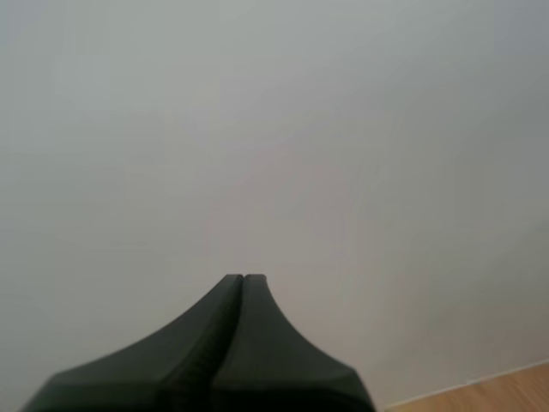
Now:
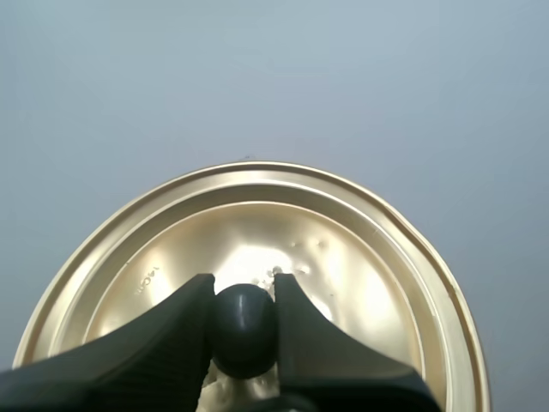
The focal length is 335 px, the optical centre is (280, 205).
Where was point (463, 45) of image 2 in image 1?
out of view
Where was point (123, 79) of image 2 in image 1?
out of view
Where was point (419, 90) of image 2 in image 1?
out of view
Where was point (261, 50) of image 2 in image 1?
out of view
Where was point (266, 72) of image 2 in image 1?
out of view
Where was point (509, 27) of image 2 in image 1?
out of view
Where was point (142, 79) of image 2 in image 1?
out of view
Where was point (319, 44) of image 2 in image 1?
out of view
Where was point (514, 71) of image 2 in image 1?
out of view
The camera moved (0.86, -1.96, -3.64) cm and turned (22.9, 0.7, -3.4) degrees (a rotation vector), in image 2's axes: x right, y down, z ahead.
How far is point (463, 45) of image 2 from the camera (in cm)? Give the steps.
Match in image 1: out of view, so can't triangulate
Depth ≈ 27.7 cm
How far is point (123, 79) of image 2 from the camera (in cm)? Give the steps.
Match in image 1: out of view, so can't triangulate
Depth ≈ 29.2 cm
